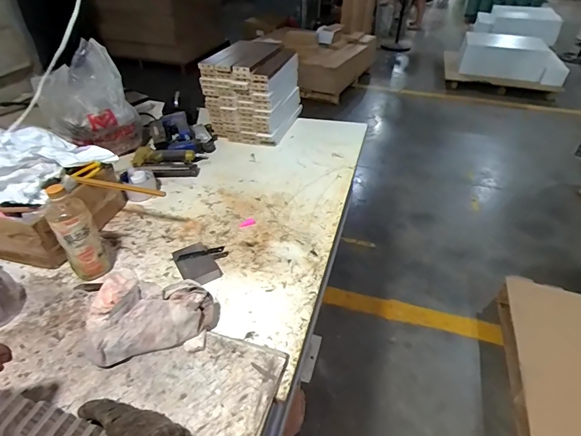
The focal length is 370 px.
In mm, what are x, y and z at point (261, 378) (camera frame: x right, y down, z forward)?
(-46, 253, 578)

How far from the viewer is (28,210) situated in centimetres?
83.3

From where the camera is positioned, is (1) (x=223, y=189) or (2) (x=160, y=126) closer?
(1) (x=223, y=189)

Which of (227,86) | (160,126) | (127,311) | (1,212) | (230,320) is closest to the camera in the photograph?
(127,311)

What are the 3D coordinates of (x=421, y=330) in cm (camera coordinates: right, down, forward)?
(63.6, 54.3, 177.7)

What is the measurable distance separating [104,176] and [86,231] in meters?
0.259

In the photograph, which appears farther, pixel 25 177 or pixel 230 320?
pixel 25 177

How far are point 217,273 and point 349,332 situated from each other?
1.129 meters

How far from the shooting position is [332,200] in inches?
39.21

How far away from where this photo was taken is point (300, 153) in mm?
1205

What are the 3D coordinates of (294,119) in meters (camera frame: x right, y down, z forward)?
(0.016, -0.380, 1.420)

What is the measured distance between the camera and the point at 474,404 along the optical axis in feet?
4.769

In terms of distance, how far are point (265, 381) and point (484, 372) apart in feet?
4.642

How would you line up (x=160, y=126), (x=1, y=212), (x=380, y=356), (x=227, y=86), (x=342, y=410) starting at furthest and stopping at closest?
(x=380, y=356)
(x=342, y=410)
(x=160, y=126)
(x=227, y=86)
(x=1, y=212)

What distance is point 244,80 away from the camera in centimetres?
113.3

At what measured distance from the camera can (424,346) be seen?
169.6cm

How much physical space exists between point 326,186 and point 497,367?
1.216 m

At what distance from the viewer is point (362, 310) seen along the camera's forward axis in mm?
1826

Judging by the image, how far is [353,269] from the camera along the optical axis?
206.3 cm

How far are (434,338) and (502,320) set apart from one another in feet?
1.179

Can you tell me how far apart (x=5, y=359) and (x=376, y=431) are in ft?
4.305

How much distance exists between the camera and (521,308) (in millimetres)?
1723

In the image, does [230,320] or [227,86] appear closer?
[230,320]
